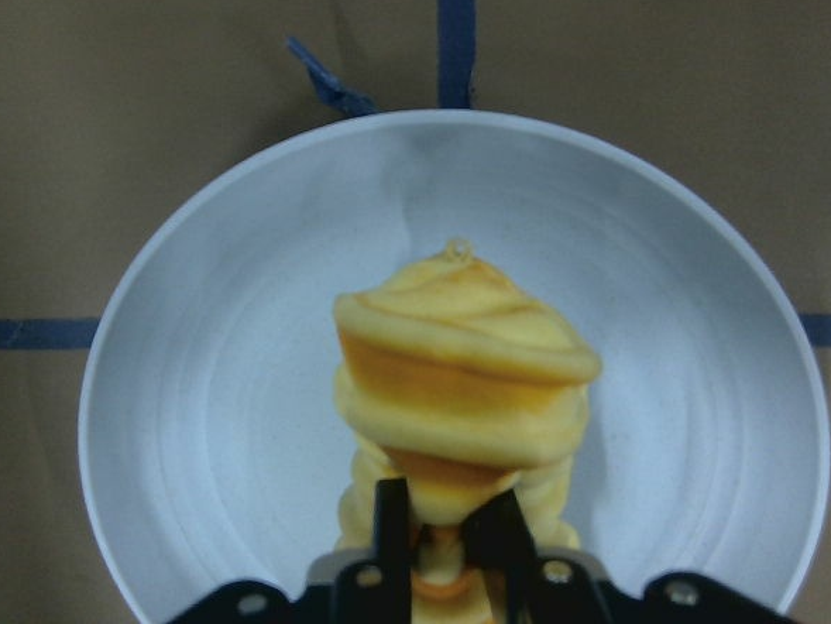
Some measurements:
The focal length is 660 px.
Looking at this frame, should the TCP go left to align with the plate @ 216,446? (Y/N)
Y
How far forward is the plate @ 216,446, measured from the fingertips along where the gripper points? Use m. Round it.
0.04
